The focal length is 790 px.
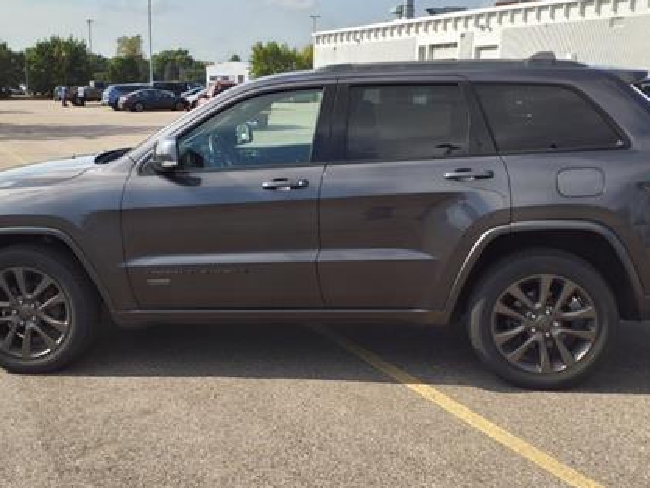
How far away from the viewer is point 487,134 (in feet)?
14.4

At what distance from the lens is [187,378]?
466cm

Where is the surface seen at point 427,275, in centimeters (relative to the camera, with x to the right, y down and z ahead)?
(57, 17, 438)

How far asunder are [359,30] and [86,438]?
53.2 meters

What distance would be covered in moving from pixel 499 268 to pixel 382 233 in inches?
26.5

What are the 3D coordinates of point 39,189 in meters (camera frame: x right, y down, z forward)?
(-1.66, -0.32, 4.55)

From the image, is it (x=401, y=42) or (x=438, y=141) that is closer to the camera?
(x=438, y=141)

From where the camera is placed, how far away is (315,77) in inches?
179

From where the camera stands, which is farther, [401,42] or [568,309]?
[401,42]

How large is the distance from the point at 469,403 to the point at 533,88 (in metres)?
1.77

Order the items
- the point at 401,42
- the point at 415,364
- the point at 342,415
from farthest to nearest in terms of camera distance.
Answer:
the point at 401,42, the point at 415,364, the point at 342,415

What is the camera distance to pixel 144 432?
3.93m

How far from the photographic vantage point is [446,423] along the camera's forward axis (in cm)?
402

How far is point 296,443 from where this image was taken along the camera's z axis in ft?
12.5

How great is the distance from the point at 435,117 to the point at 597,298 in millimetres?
1322

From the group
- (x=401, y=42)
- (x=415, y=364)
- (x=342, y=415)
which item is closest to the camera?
(x=342, y=415)

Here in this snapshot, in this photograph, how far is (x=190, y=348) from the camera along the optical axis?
518 cm

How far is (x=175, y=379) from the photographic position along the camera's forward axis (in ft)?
15.2

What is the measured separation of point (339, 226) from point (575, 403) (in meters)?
1.58

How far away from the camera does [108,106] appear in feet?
178

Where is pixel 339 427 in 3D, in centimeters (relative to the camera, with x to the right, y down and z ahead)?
(7, 92, 396)

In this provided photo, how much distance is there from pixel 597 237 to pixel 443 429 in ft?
4.51
